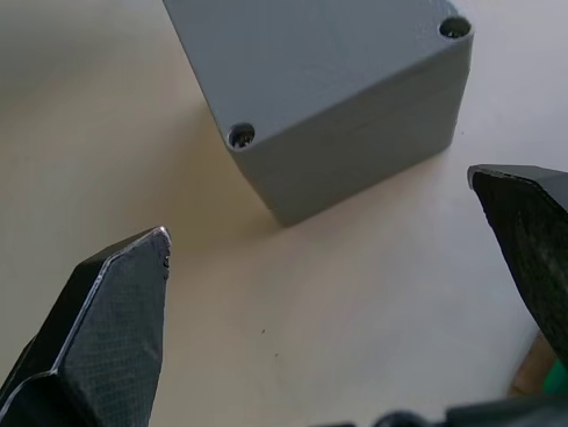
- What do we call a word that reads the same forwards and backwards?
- A word that reads the same in both directions is called a palindrome.
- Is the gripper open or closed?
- The gripper is open, with its two fingers spread wide apart.
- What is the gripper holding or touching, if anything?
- The gripper does not appear to be holding anything between its fingers.
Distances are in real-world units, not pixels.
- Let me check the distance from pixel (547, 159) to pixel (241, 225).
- 111 mm.
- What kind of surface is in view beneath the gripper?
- A plain, pale, smooth surface
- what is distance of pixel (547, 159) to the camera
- 153 mm.
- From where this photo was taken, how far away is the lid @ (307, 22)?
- 132 mm.
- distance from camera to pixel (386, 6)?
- 128 mm.
